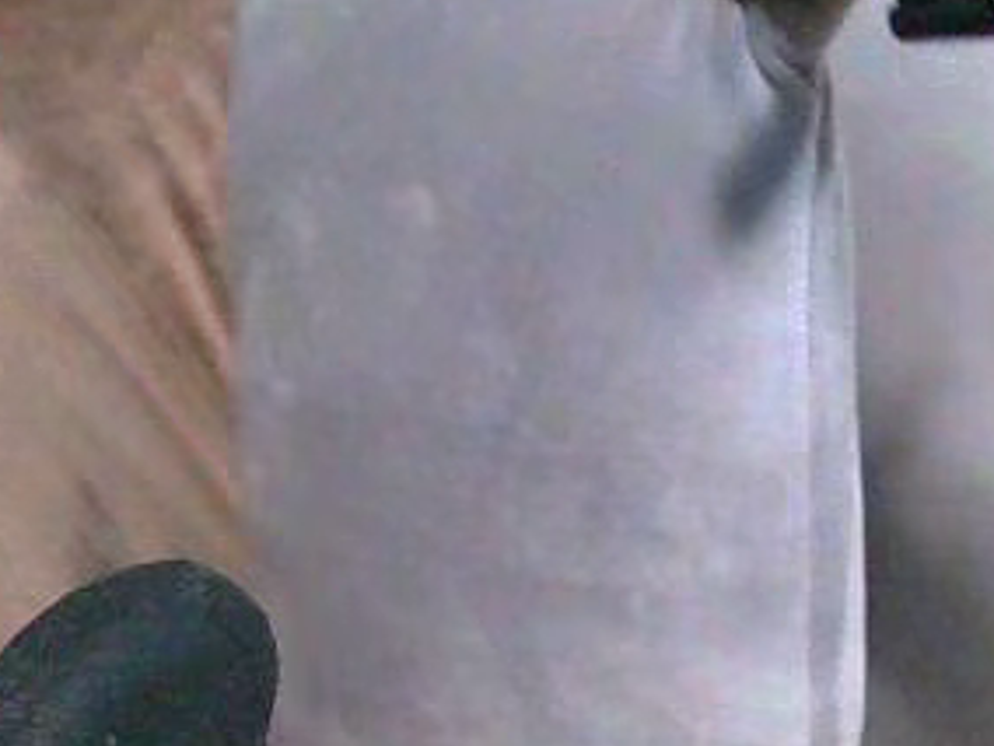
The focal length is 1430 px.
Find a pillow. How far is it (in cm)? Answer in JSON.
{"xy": [544, 229], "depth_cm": 39.8}
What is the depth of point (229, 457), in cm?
61.3
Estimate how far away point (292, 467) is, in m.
0.458
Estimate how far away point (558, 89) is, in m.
0.391
